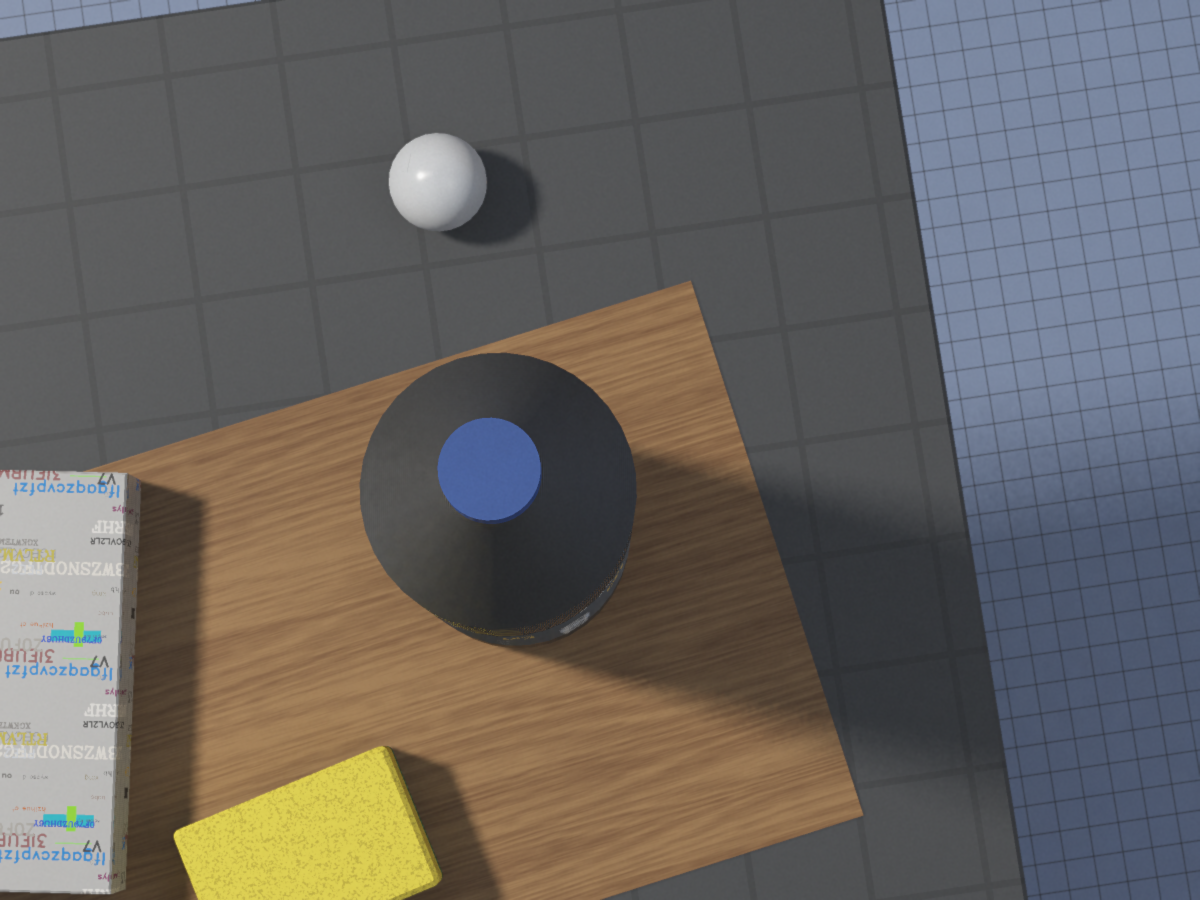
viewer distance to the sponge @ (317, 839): 1.14 m
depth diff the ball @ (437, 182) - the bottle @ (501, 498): 0.29 m
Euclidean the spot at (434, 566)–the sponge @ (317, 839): 0.25 m
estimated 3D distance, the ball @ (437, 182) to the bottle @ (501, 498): 0.31 m
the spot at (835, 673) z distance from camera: 1.17 m
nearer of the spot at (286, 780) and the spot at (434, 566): the spot at (434, 566)
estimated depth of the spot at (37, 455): 1.18 m
